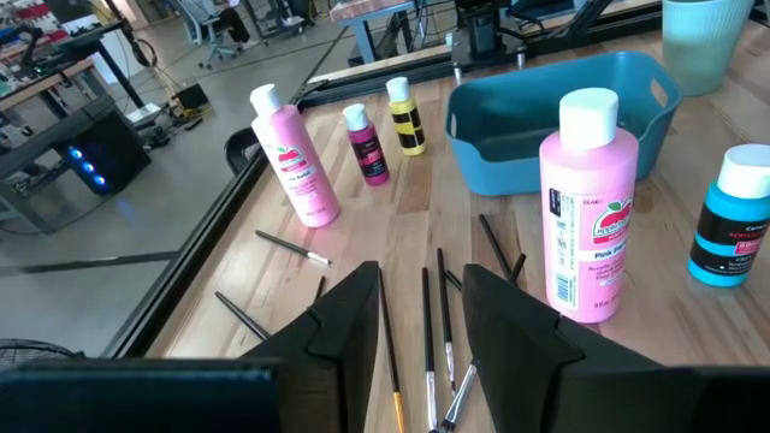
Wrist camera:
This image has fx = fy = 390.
Q1. Which of the pink bottle at pixel <590, 152> or the small magenta bottle at pixel <362, 134> would a ball rolled straight from the camera at constant speed hit first, if aimed at each in turn?
A1. The pink bottle.

Q2. If the image were rotated 90 degrees counterclockwise, would the pink bottle at pixel <590, 152> be above or below the small magenta bottle at pixel <362, 134>?
A2. Above.

Q3. Would a depth camera at this viewpoint give the small magenta bottle at pixel <362, 134> a greater depth reading than the pink bottle at pixel <590, 152>?
A3. Yes.

Q4. Someone faces the lens and wants the small magenta bottle at pixel <362, 134>. Starting from the pink bottle at pixel <590, 152>, which way should they reach, their right or left?
A4. Right.

